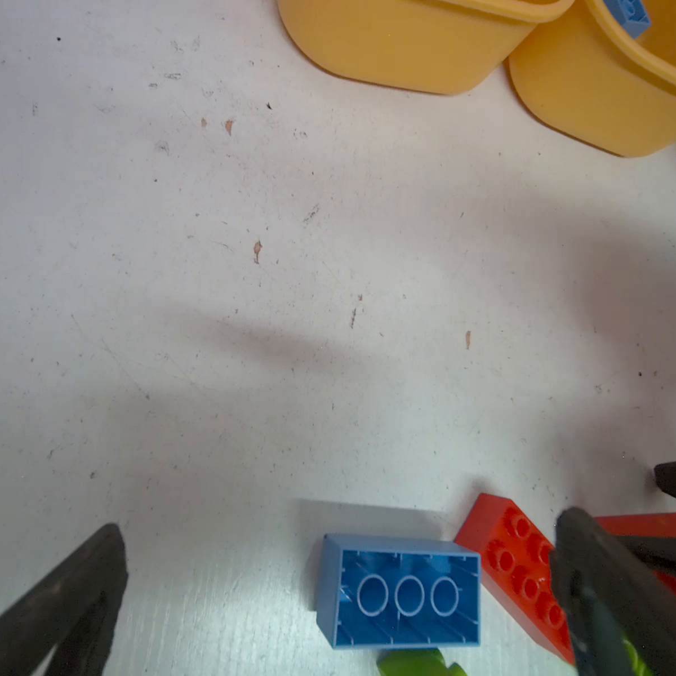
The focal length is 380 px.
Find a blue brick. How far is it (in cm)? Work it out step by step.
Pixel: (400, 590)
Endpoints: (317, 591), (479, 593)
Apparent size = √((479 − 317)² + (593 − 591)²) = 162 px
Physical size ≈ 6.7 cm
Distance = focal length × physical size ÷ apparent size = 380 × 6.7 ÷ 162 = 15.7 cm
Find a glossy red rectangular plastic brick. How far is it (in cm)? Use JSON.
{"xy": [498, 531], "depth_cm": 16.9}
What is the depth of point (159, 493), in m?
0.149
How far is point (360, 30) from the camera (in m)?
0.186
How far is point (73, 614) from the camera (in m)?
0.071
